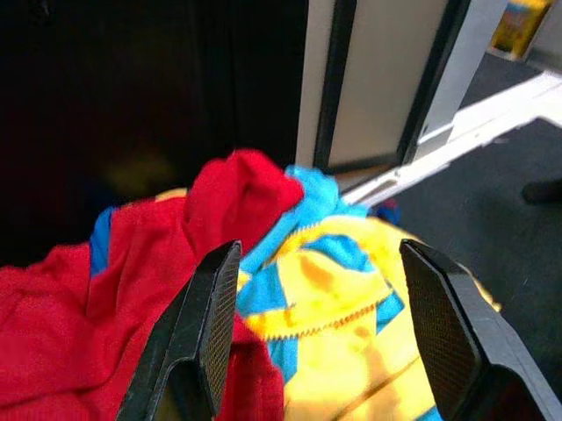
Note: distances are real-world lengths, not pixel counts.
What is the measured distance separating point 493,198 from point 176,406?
3.684ft

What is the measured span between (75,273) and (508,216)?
41.19 inches

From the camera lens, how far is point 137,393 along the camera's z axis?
63 mm

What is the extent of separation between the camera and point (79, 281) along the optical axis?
251mm

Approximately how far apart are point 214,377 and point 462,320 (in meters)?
0.055

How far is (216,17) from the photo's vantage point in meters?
0.316

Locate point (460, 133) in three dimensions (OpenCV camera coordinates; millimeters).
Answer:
(597, -251, 1184)

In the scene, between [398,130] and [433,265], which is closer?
[433,265]

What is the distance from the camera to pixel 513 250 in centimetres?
88.8

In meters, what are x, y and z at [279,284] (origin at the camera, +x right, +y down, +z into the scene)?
(-0.002, 0.042, 0.192)

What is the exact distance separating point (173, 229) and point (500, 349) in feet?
0.734

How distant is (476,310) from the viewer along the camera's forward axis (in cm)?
7.7

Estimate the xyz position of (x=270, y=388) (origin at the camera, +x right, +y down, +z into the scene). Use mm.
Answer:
(-5, 77, 150)

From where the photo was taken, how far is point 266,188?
261 millimetres

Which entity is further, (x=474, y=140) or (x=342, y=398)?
(x=474, y=140)

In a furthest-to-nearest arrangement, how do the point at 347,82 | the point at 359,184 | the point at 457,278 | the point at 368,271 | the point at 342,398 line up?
1. the point at 359,184
2. the point at 347,82
3. the point at 368,271
4. the point at 342,398
5. the point at 457,278

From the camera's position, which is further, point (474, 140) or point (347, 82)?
point (474, 140)

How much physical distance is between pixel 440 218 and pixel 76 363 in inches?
35.83

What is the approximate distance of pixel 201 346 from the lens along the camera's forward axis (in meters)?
0.071

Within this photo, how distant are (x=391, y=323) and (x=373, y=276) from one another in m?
0.026

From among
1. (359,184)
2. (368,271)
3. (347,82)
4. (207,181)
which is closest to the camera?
(368,271)

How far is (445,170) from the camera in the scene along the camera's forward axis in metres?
1.057

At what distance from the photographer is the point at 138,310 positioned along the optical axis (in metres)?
0.226
